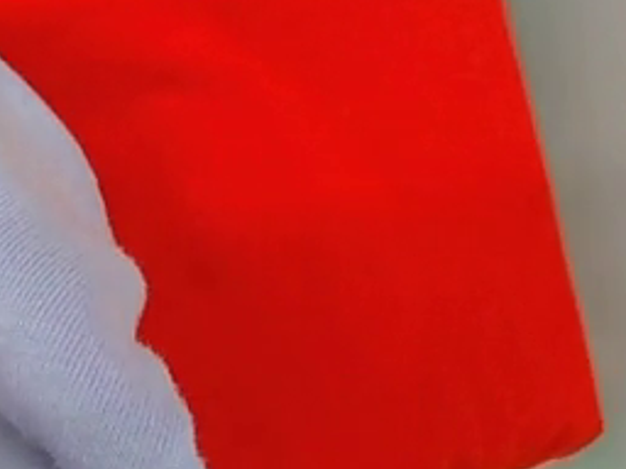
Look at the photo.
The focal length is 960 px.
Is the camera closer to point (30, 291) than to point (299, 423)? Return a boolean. true
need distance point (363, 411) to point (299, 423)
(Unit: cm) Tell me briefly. ~2.1 cm
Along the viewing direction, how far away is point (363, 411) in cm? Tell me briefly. It's 29.4 cm away.
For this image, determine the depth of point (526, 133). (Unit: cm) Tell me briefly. Its depth is about 33.7 cm.
